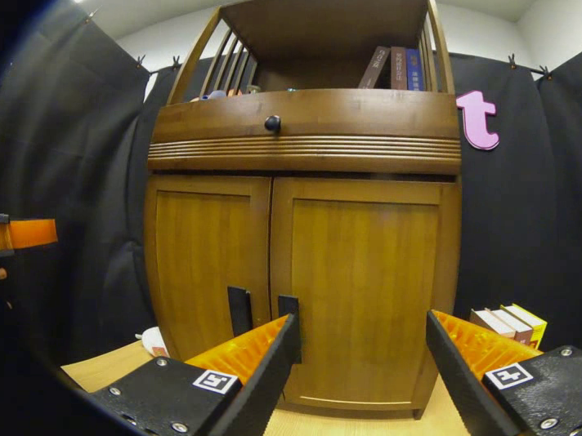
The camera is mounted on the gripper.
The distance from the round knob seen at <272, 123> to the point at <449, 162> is 0.268 m.
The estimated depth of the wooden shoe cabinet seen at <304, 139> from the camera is 0.369 m.
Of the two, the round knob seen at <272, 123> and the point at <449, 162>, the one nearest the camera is the point at <449, 162>.
